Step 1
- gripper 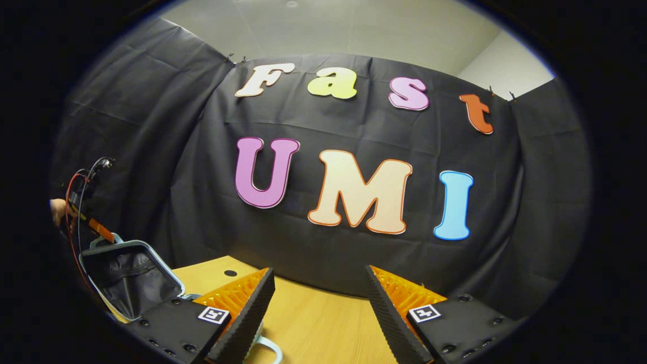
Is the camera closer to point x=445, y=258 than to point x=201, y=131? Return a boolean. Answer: True
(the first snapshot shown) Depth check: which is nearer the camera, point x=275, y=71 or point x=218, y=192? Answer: Point x=218, y=192.
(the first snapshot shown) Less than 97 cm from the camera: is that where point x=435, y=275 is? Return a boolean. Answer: True
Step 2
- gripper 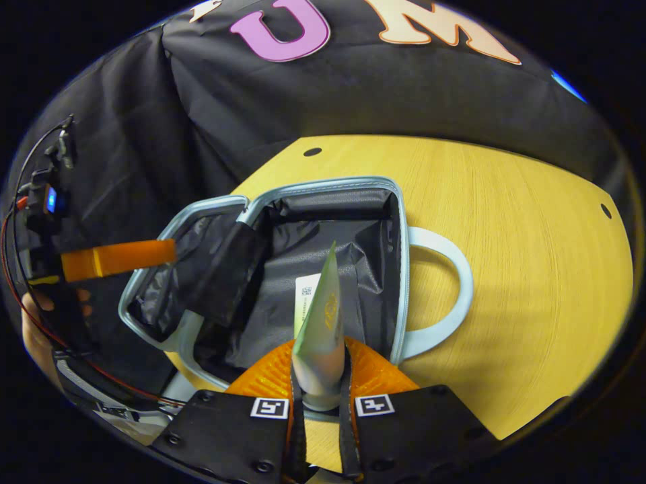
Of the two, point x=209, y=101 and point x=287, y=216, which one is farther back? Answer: Point x=209, y=101.
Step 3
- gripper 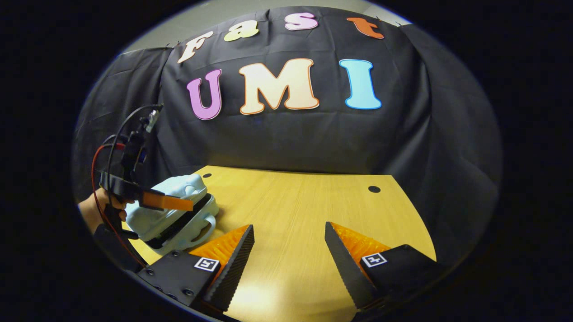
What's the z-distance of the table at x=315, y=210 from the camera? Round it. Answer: Approx. 46 cm.
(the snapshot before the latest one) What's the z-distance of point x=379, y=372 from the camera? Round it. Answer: Approx. 9 cm.
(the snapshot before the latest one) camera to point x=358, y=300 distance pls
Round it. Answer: Approx. 26 cm.
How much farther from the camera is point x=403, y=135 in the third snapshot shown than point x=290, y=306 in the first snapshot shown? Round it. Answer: 10 cm.
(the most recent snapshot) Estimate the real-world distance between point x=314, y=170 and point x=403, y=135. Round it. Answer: Approx. 54 cm.
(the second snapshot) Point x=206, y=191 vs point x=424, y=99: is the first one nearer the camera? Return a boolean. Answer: False
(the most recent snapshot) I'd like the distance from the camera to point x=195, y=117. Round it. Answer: Approx. 71 cm.
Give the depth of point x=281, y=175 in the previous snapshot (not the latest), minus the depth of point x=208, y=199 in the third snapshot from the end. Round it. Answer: -19 cm.
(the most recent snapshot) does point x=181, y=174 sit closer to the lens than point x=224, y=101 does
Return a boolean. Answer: False
